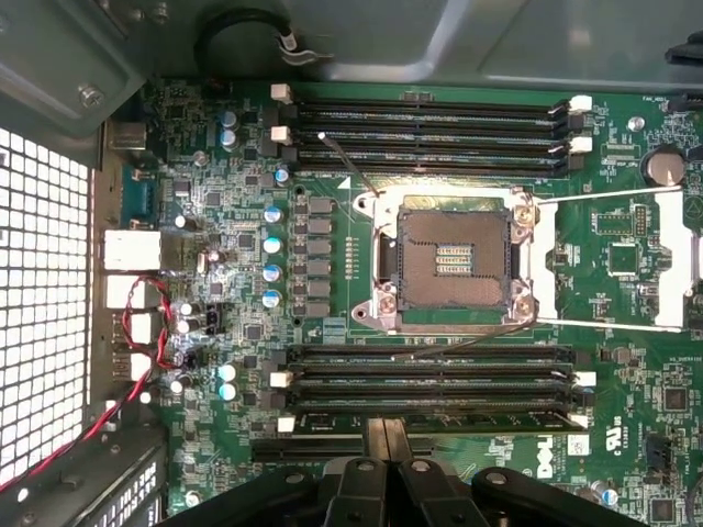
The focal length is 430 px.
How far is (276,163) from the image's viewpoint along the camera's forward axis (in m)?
0.222

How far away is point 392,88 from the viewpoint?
0.225 m

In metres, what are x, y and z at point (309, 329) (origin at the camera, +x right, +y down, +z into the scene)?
(-0.021, 0.031, 0.221)

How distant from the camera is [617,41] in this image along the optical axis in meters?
0.185

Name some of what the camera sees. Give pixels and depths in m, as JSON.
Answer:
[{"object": "ram", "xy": [483, 419], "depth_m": 0.208}, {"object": "empty CPU socket", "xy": [449, 260], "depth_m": 0.224}]

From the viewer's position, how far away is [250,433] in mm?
218

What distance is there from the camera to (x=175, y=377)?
21.6cm

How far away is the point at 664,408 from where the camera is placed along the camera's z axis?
22.9cm

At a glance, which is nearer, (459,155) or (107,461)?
(107,461)

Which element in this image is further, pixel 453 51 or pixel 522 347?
pixel 522 347

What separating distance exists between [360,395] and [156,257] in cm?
11.8

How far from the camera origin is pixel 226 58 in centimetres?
20.2

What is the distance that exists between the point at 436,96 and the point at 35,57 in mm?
172

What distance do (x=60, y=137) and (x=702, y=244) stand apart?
254mm

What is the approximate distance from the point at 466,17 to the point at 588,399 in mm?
182

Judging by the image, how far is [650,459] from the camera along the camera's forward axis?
0.225 m

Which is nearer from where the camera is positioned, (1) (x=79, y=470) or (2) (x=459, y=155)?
(1) (x=79, y=470)

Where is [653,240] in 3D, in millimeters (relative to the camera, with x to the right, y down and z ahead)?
(163, -15, 231)
